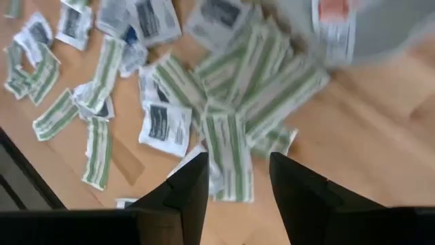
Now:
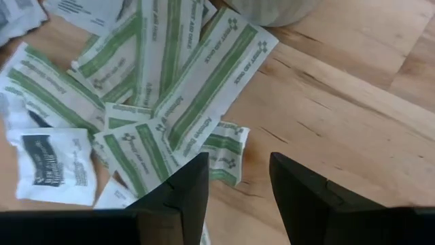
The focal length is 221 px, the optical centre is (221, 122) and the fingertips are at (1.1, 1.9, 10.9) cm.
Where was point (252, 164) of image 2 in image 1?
[295, 155]
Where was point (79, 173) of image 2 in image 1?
[179, 135]
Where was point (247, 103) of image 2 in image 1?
[300, 115]
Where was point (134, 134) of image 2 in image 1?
[225, 119]
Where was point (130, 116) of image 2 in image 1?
[222, 107]
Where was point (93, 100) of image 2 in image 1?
[200, 92]
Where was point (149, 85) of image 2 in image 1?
[238, 90]
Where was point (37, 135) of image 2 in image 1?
[160, 106]
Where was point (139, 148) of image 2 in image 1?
[225, 129]
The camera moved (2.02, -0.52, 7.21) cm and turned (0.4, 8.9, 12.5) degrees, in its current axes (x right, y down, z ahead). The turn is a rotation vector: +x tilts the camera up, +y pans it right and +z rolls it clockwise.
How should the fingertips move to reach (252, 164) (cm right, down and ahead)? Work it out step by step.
In image 1: (295, 155)
Lens distortion: small
Corrected for the turn = (295, 155) rotated by (-0.4, -8.9, -12.5) degrees = (264, 143)
Parallax in y = 143 − 164 = -21 px
Pixels from centre = 143 − 122 = 21 px
Depth = (focal length × move down − pixels from centre × move ahead) ÷ parallax = (221 × (-0.52) − 21 × 7.21) ÷ (-21) = (-114.92 − 151.41) ÷ (-21) = -266.33 ÷ (-21) = 12.7 cm
Right of the camera = (x − centre x) × depth ÷ focal length = (252 − 221) × 12.7 ÷ 221 = 1.8 cm
Down from the camera = (y − centre y) × depth ÷ focal length = (164 − 122) × 12.7 ÷ 221 = 2.4 cm
From the fingertips = (right, down, depth) − fingertips = (1.8, 2.4, 12.7) − (1.1, 1.9, 10.9) = (0.7, 0.5, 1.8) cm
Between the fingers? maybe
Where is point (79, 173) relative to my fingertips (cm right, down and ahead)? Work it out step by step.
In image 1: (179, 135)
Lens distortion: small
Corrected for the turn = (179, 135) rotated by (-0.4, -8.9, -12.5) degrees = (147, 150)
Parallax in x = 147 − 79 = 68 px
Pixels from centre = 147 − 221 = -74 px
Depth = (focal length × move right − pixels from centre × move ahead) ÷ parallax = (221 × 2.02 − (-74) × 7.21) ÷ 68 = (446.42 − (-533.54)) ÷ 68 = 979.96 ÷ 68 = 14.4 cm
Right of the camera ≈ -9.4 cm
Down from the camera ≈ 3.4 cm
From the fingertips = (right, down, depth) − fingertips = (-9.4, 3.4, 14.4) − (1.1, 1.9, 10.9) = (-10.5, 1.5, 3.5) cm
Between the fingers? no
